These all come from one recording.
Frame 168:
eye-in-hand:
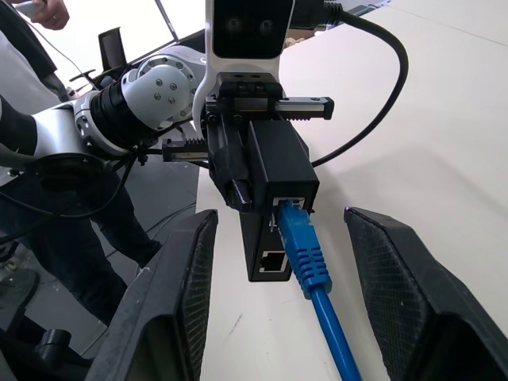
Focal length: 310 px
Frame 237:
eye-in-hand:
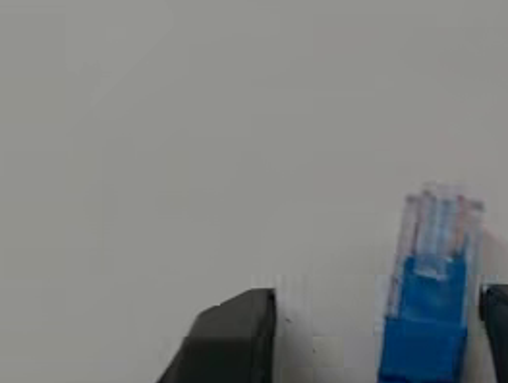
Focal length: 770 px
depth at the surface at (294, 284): 107 millimetres
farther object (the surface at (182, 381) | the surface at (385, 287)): the surface at (385, 287)
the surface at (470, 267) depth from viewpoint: 103 millimetres
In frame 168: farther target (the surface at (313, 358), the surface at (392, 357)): the surface at (313, 358)
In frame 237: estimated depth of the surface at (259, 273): 109 millimetres
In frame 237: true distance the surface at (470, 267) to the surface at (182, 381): 49 millimetres
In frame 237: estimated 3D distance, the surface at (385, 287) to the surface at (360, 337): 9 millimetres
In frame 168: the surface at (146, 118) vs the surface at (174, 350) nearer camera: the surface at (174, 350)
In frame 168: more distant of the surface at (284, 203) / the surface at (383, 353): the surface at (284, 203)
